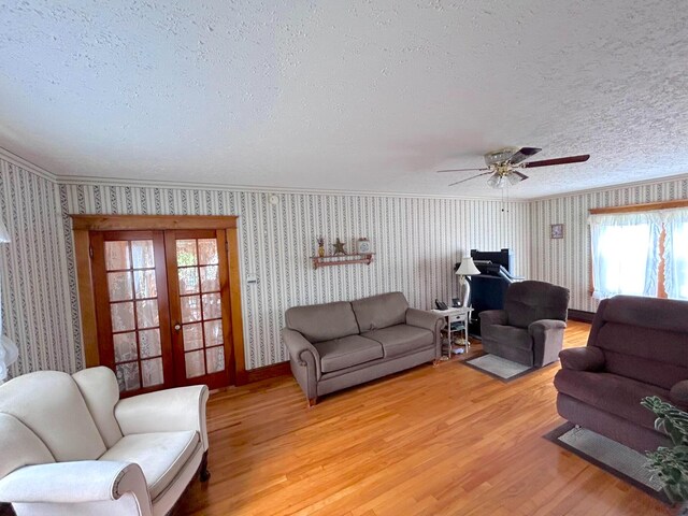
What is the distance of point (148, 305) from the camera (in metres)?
3.23

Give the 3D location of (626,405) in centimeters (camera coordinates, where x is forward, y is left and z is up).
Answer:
(204, -197, -103)

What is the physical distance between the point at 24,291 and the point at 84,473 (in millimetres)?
1587

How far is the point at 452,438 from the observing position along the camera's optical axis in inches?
96.0

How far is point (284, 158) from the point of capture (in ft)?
8.34

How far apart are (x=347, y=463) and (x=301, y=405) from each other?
3.25ft

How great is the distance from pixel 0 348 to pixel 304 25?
232 centimetres

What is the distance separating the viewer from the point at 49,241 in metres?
2.59

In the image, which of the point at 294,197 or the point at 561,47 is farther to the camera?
the point at 294,197

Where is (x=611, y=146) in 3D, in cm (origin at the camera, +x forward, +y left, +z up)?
(260, -238, 99)

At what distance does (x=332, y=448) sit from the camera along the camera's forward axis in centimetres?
239

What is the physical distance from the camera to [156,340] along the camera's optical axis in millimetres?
3273

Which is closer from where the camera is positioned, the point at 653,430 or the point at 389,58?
the point at 389,58

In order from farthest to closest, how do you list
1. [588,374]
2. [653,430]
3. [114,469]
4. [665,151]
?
[665,151] → [588,374] → [653,430] → [114,469]

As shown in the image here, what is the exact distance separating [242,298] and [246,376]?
3.20 feet

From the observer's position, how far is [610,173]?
372 centimetres

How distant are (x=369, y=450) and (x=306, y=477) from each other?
0.53m

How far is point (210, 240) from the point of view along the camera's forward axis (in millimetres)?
3459

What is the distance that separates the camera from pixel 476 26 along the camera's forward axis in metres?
1.06

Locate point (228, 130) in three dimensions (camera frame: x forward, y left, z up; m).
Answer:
(1.89, 0.75, 0.83)

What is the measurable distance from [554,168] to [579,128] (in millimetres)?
1335

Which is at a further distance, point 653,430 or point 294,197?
point 294,197

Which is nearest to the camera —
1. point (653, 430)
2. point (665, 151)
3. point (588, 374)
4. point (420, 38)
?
point (420, 38)
